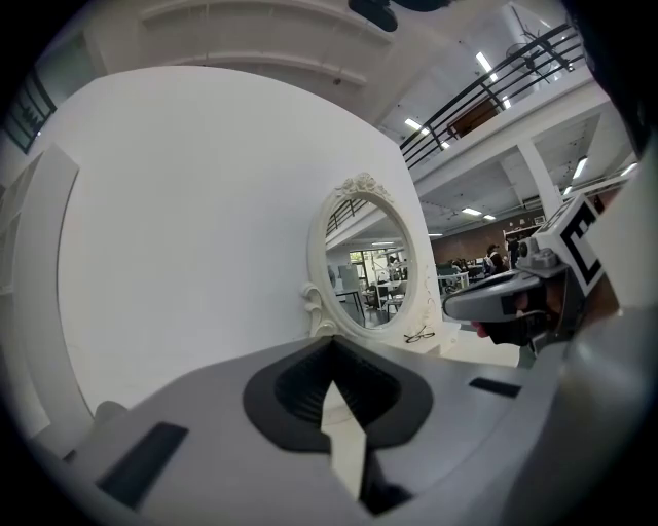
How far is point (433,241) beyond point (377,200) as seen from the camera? 5109 mm.
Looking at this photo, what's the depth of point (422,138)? 2521 mm.
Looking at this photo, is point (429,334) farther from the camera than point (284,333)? Yes.
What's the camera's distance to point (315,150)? 607 mm.
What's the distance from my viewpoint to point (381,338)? 556 mm.
